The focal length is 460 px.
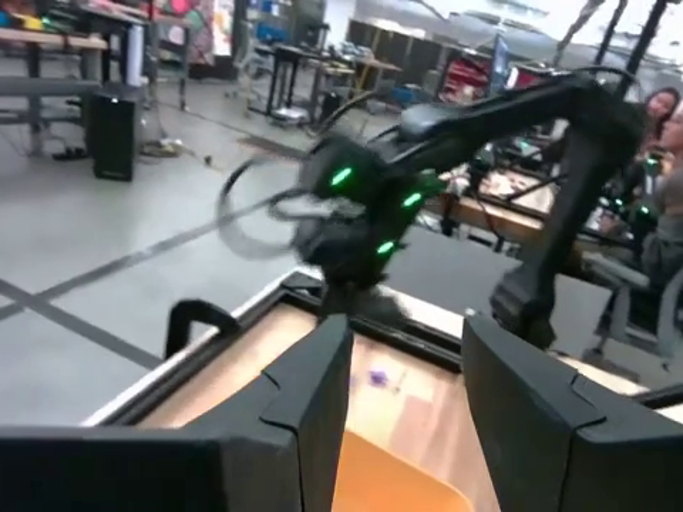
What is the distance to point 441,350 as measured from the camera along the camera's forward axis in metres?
0.71

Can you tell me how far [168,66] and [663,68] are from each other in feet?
17.80

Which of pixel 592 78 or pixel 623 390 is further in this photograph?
pixel 623 390

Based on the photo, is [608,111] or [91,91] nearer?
[608,111]

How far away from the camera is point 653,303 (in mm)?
1685

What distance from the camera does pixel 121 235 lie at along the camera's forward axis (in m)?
2.70

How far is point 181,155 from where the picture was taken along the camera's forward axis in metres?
4.25

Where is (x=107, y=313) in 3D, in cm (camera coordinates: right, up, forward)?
(-100.9, -25.0, 204.5)

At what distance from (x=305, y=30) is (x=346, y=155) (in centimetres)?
587.2

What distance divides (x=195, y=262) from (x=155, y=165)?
1.64m

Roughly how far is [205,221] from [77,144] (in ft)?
4.70

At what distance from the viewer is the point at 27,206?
2776mm

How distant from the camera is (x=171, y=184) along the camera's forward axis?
140.26 inches

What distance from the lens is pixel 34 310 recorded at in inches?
77.04

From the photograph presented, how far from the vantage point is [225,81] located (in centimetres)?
620.5

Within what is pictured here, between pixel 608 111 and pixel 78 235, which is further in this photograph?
pixel 78 235

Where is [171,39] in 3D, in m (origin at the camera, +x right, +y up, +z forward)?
(-1.966, 2.518, 5.460)

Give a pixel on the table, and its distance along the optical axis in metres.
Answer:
(521,224), 1.561 metres
